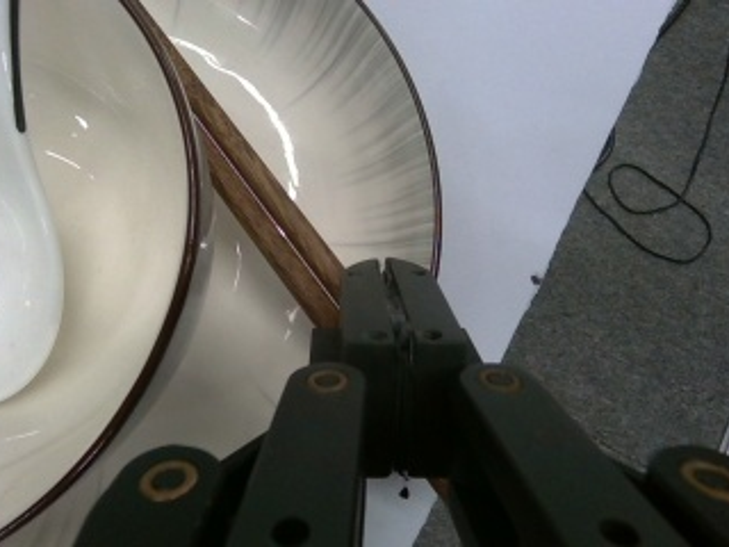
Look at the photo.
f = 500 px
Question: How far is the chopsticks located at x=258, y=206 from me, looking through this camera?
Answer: roughly 0.112 m

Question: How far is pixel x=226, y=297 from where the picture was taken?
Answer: roughly 0.139 m

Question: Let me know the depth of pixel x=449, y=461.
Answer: roughly 0.080 m

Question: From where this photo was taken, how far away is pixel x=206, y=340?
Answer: roughly 0.137 m

